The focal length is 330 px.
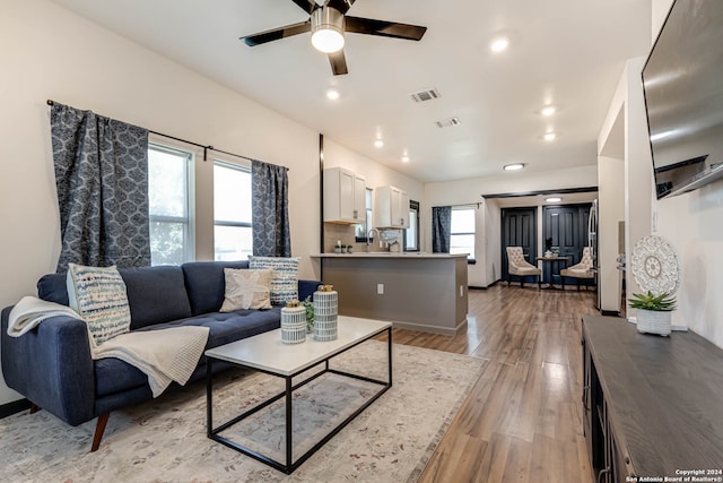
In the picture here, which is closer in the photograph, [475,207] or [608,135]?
[608,135]

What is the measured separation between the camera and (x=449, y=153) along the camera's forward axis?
5.77 metres

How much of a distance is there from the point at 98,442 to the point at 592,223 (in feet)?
23.2

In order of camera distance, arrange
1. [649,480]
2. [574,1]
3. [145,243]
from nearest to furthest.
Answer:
[649,480] → [574,1] → [145,243]

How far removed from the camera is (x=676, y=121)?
135 cm

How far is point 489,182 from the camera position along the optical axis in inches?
297

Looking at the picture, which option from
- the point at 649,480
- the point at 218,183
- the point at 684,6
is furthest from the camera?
the point at 218,183

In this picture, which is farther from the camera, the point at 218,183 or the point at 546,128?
the point at 546,128

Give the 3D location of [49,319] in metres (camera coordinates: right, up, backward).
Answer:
(-1.60, -0.40, -1.68)

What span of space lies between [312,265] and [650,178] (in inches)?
150

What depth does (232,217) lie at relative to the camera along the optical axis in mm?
3689

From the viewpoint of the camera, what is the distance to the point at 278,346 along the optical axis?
6.29 feet

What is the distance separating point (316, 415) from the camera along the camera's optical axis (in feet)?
6.70

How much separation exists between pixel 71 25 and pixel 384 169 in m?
4.97

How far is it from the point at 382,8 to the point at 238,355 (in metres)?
2.47

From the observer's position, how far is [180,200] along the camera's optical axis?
3.19 meters

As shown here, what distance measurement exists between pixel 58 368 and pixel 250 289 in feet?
5.03

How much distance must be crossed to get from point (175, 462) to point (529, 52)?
3.75 meters

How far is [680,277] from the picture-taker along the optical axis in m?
1.43

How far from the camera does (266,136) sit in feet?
13.0

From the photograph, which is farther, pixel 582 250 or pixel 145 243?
pixel 582 250

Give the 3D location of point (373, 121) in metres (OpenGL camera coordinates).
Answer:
(0.16, 1.59, -4.35)

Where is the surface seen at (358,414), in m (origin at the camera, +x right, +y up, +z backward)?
(-0.02, -1.07, -2.03)
